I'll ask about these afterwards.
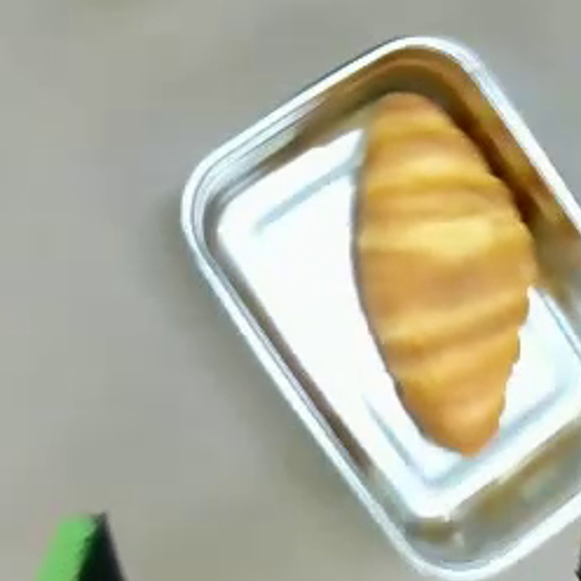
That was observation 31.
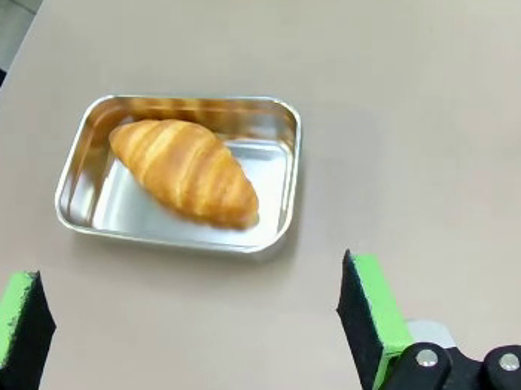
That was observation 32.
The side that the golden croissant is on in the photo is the left.
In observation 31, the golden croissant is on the right.
